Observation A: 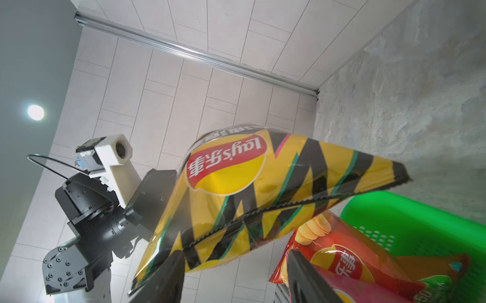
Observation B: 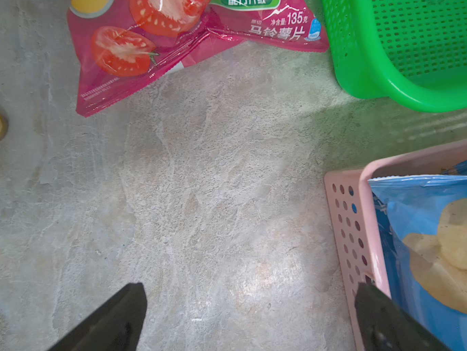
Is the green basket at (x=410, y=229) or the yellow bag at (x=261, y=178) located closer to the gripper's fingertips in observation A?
yellow bag
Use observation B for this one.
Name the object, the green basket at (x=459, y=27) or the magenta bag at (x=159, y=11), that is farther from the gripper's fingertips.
green basket
